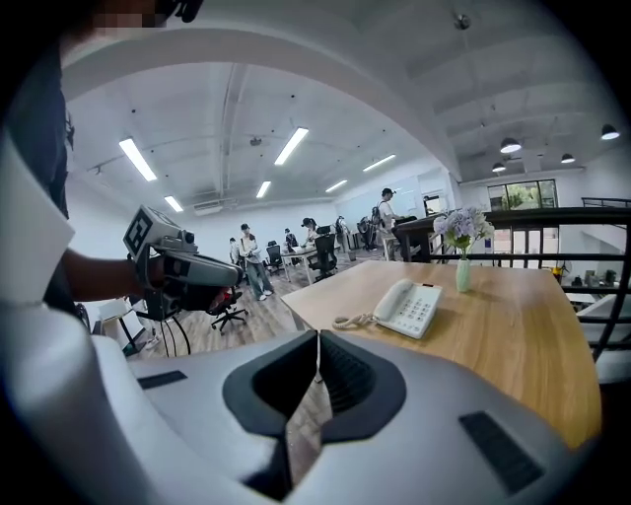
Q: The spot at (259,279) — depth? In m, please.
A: around 3.346 metres
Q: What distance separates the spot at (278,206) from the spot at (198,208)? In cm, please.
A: around 298.7 centimetres
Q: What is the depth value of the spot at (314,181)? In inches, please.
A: around 235.5 inches
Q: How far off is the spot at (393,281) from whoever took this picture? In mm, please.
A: around 711 millimetres
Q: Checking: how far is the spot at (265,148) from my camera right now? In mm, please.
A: around 3305 millimetres
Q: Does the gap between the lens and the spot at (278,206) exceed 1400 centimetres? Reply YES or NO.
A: NO
